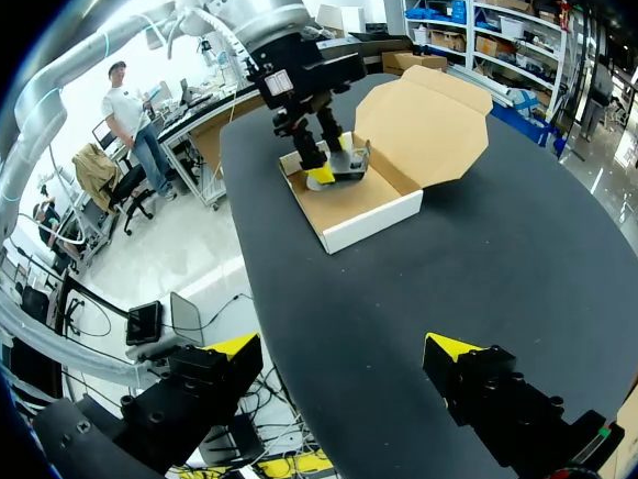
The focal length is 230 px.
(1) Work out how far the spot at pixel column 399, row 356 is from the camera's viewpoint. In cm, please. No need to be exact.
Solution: About 21 centimeters.
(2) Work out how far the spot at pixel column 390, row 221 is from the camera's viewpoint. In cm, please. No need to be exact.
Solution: About 29 centimeters.
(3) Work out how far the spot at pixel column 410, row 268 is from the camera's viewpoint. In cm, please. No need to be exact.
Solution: About 26 centimeters.
